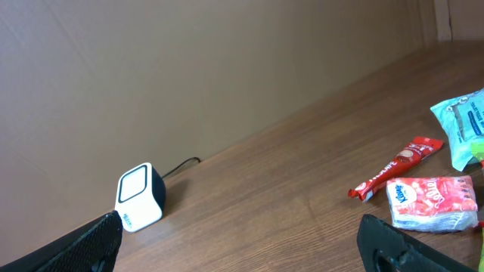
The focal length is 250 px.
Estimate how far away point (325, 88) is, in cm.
62.4
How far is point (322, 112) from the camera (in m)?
0.567
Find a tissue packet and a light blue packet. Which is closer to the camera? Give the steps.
Tissue packet: pixel (432, 201), depth ≈ 23.9 cm
Light blue packet: pixel (457, 112), depth ≈ 32.6 cm
Compare the depths: 23.9 < 32.6
Answer: tissue packet
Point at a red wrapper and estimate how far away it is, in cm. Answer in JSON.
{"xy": [424, 146], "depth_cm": 33.2}
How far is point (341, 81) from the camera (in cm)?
62.2
